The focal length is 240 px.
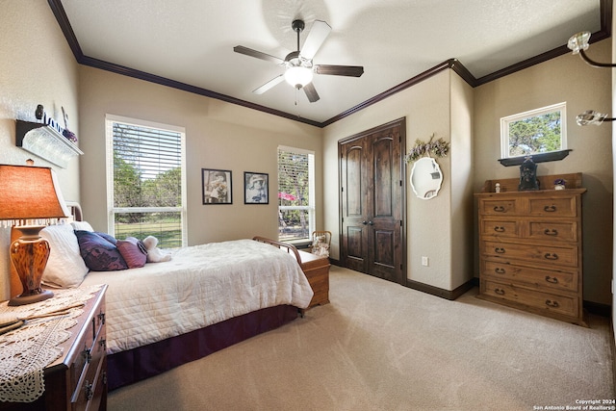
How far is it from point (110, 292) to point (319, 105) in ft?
12.2

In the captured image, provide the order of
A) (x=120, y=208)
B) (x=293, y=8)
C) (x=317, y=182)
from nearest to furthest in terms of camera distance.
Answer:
(x=293, y=8), (x=120, y=208), (x=317, y=182)

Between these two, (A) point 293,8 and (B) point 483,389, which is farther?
(A) point 293,8

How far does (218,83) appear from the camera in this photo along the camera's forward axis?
331cm

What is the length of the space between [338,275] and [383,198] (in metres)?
1.49

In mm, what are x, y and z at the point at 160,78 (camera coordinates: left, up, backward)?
(1962, 1687, -3121)

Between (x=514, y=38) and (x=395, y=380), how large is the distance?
3.49m

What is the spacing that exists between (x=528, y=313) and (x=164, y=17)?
4739 mm

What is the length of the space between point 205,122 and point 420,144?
3.10 metres

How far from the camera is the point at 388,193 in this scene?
3.69m

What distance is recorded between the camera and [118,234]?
295cm

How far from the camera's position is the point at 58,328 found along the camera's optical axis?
0.85m

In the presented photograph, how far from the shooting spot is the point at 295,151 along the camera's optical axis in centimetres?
455

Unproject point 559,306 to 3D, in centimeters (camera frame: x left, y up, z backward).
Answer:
(-256, -103, -239)

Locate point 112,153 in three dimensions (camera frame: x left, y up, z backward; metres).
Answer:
(2.39, 0.64, -2.87)

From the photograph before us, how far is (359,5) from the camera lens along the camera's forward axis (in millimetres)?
2057

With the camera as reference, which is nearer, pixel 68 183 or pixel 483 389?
pixel 483 389

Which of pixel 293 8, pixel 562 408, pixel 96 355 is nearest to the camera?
pixel 96 355

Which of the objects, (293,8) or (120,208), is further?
(120,208)

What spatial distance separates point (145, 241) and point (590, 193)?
4.60 m

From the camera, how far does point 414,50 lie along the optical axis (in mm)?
2686

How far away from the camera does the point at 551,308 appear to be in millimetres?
2443

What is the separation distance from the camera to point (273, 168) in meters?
4.19
